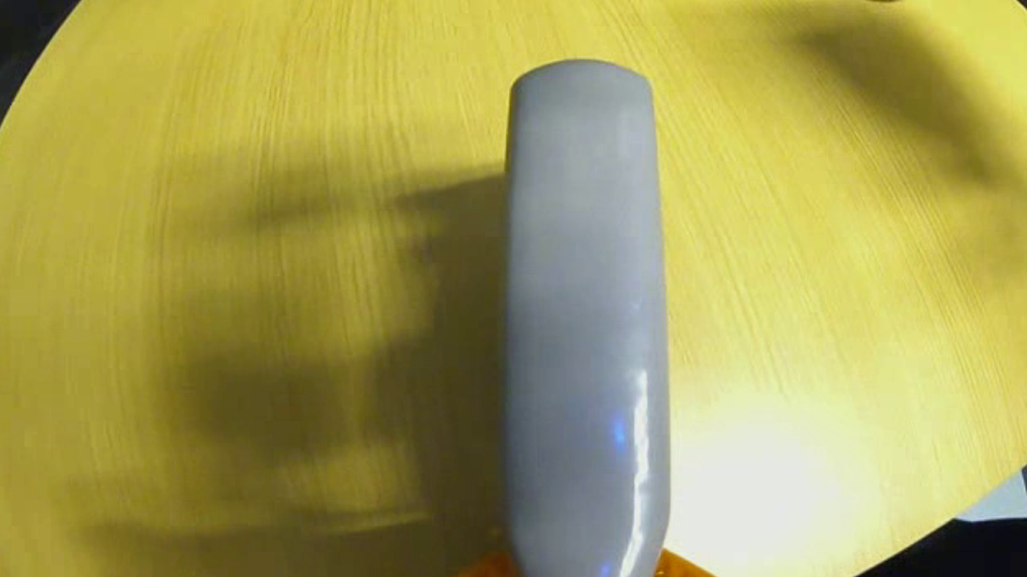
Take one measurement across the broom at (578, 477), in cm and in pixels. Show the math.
Real size ≈ 3.5 cm
Opposite edges: (505, 477), (669, 477)
Apparent size = 669 - 505 = 164 px
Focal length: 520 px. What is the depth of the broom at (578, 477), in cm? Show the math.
Distance = focal length × real size / apparent size = 520 × 3.5 / 164 = 11.1 cm
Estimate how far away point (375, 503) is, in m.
0.151
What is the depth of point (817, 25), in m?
0.235
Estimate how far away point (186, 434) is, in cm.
14.5
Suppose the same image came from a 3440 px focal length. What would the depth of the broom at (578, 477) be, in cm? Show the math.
Distance = focal length × real size / apparent size = 3440 × 3.5 / 164 = 73.4 cm
